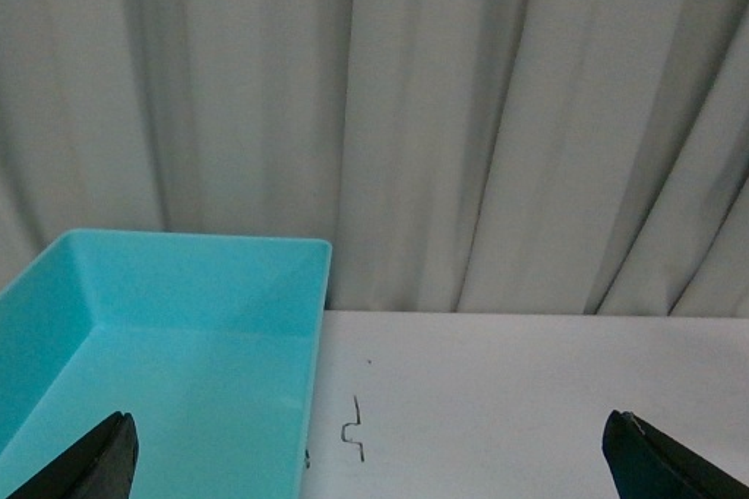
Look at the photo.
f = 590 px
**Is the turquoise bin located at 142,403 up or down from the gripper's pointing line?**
Down

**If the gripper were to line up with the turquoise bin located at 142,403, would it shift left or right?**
Left

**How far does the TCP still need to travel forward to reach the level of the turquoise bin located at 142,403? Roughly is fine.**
0.29 m

